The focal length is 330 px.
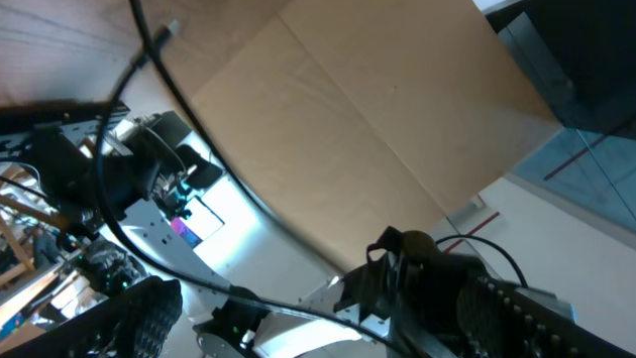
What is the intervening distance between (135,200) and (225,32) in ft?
1.429

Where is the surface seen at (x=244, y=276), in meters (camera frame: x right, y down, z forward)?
(-0.694, 0.928, 3.119)

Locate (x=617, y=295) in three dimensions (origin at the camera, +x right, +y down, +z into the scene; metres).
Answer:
(1.504, 0.588, 1.613)

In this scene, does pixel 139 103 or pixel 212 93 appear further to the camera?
pixel 212 93

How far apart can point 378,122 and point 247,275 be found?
8.412ft

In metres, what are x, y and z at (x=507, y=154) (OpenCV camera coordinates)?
(0.558, -0.072, 0.953)

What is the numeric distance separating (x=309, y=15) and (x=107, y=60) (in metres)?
0.573

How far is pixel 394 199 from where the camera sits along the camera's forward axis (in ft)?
3.303

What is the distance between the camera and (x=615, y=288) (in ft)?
5.230

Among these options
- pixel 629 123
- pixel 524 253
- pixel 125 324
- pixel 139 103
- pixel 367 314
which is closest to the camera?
pixel 125 324

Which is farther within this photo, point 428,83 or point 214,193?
point 214,193

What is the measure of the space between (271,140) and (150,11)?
0.559m

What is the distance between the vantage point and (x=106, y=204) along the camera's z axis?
416 millimetres

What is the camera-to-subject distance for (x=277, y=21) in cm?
88.7

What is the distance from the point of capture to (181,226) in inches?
113.91

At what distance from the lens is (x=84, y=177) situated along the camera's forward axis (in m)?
0.423

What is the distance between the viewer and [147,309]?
8.3 centimetres

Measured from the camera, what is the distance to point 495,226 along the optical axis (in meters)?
2.985

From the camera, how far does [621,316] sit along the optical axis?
167.7 centimetres

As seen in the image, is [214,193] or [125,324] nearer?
[125,324]

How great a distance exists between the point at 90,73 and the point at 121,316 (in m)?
0.495

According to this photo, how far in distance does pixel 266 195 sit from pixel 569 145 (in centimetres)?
104.3

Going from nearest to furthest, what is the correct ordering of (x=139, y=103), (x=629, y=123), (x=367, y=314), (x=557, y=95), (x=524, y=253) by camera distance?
(x=367, y=314) → (x=139, y=103) → (x=629, y=123) → (x=557, y=95) → (x=524, y=253)
